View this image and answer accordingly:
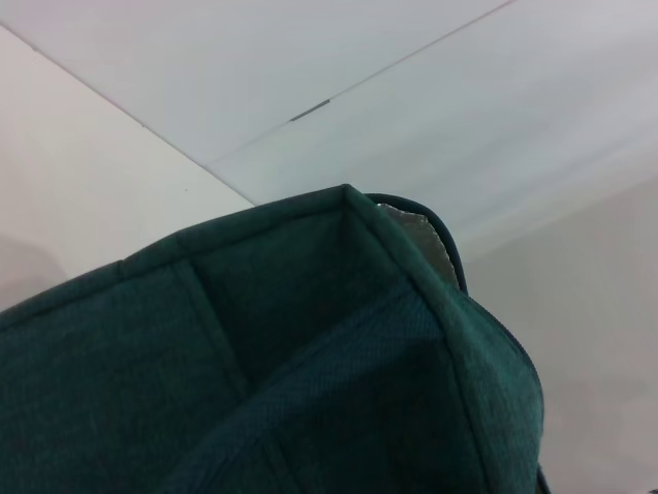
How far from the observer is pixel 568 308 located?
4.950 ft

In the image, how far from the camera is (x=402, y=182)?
0.880m

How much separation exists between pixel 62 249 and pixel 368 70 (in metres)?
0.342

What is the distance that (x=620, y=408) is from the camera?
1.471 meters

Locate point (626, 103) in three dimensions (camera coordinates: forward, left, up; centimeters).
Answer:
(92.8, -43.2, 20.8)

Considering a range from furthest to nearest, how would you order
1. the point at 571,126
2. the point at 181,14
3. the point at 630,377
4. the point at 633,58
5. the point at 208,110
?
the point at 630,377
the point at 571,126
the point at 633,58
the point at 208,110
the point at 181,14

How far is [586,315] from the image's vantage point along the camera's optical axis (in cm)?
150.1

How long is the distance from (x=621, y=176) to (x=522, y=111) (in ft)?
2.131

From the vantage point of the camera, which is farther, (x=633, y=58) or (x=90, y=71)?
(x=633, y=58)

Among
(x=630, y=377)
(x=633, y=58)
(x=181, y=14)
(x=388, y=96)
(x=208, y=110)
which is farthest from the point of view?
(x=630, y=377)

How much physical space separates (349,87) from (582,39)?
27.8 centimetres

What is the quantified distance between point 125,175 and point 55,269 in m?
0.149

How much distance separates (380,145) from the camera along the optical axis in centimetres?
74.3

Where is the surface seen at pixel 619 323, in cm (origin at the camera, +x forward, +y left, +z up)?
(148.6, -67.6, -18.0)

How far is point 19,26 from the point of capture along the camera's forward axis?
1.277 ft

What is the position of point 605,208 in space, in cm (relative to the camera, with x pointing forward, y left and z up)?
(151.3, -65.6, 9.2)

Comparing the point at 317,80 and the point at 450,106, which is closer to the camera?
the point at 317,80

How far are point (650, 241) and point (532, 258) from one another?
0.866ft

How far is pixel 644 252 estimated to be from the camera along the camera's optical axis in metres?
1.490

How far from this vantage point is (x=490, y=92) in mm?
721

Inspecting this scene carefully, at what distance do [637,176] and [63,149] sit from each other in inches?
51.94

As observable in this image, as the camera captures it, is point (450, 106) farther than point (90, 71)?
Yes

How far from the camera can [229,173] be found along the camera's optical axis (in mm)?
666
